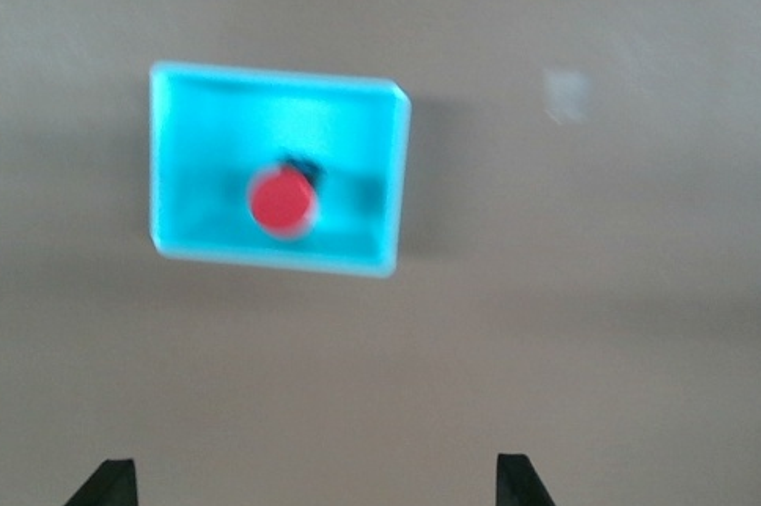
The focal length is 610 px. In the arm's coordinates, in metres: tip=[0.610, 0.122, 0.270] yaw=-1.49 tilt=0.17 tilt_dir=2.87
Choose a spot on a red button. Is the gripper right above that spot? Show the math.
Red button: at (282, 194)
Spot straight below the gripper: (362, 255)
Error right in the picture ≈ -0.044 m
Error up in the picture ≈ 0.043 m
Picture right, in the arm's axes = (cos(yaw), sin(yaw)) = (cos(-1.49), sin(-1.49)) = (0.081, -0.997)
Picture up, in the arm's axes = (-sin(yaw), cos(yaw)) = (0.997, 0.081)
Move = error right × picture right + error up × picture up = -0.044 × (0.081, -0.997) + 0.043 × (0.997, 0.081) = (0.039, 0.047) m
Goal = tip + move = (0.610, 0.122) + (0.039, 0.047) = (0.649, 0.169) m
Distance to move = √(0.039² + 0.047²) = 0.061 m
Lined up (within 0.02 m)? 0.061 ≥ 0.02, so no
